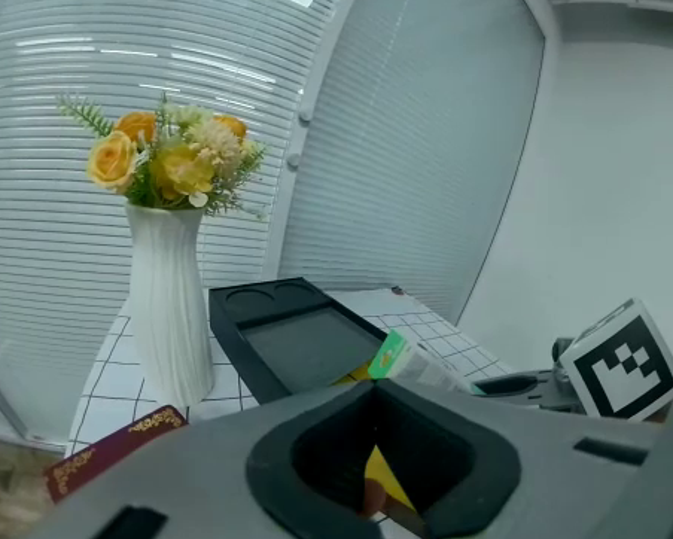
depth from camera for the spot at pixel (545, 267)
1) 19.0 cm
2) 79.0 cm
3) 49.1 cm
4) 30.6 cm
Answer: 2
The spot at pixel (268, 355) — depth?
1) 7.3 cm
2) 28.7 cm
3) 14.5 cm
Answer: 2
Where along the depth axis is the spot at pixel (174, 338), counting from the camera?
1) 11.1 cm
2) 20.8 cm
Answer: 2
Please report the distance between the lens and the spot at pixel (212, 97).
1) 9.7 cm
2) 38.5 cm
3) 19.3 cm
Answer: 2
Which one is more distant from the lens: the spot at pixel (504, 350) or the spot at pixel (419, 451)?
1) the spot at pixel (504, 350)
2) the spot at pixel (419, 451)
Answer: 1
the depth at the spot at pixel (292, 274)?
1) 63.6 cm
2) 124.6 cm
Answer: 1
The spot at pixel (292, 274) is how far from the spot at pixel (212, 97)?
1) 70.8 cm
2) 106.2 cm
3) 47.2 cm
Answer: 3
